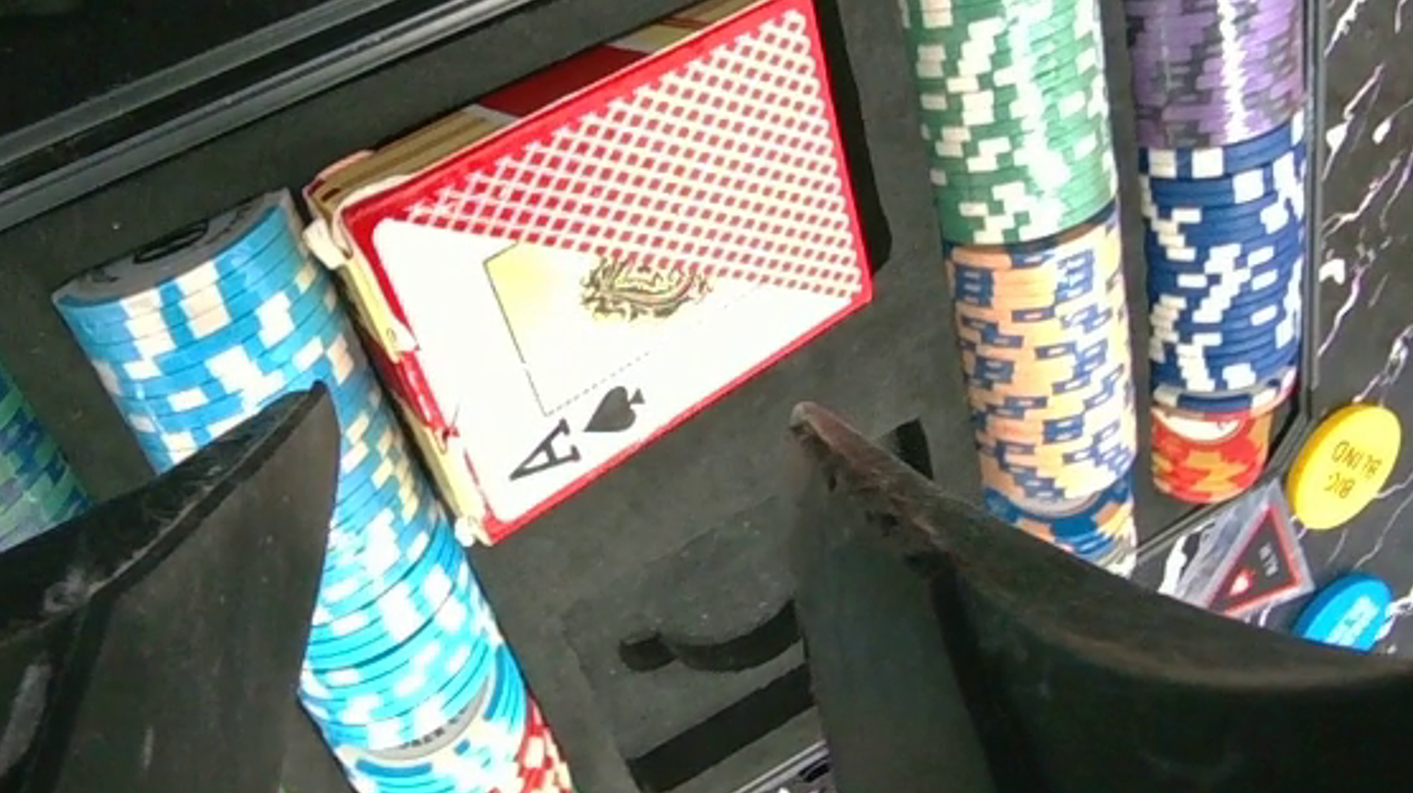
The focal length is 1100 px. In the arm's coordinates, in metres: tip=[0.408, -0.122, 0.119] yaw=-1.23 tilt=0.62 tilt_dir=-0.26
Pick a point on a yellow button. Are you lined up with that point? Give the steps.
Yellow button: pixel (1345, 461)
Where the gripper would land, going straight down: (477, 322)
Gap right in the image ≈ 0.346 m
Gap up in the image ≈ -0.138 m
Image right, in the arm's axes = (cos(yaw), sin(yaw)) = (cos(-1.23), sin(-1.23)) = (0.334, -0.942)
Image up, in the arm's axes = (-sin(yaw), cos(yaw)) = (0.942, 0.334)
Move = gap right * image right + gap up * image up = 0.346 * (0.334, -0.942) + (-0.138) * (0.942, 0.334) = (-0.014, -0.372) m
New position = tip + move = (0.408, -0.122) + (-0.014, -0.372) = (0.394, -0.494) m
Distance to move = sqrt((-0.014)^2 + (-0.372)^2) = 0.372 m
Lined up (within 0.02 m)? 0.372 >= 0.02, so no
